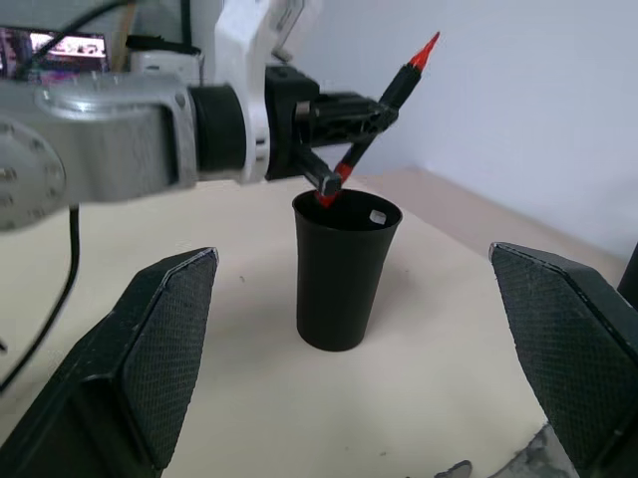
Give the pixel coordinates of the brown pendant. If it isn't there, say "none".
none
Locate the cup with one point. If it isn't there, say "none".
(341, 270)
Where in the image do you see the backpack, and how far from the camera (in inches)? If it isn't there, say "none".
none
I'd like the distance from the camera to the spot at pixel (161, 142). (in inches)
Approx. 7.0 in
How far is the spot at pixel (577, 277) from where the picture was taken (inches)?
Approx. 2.9 in
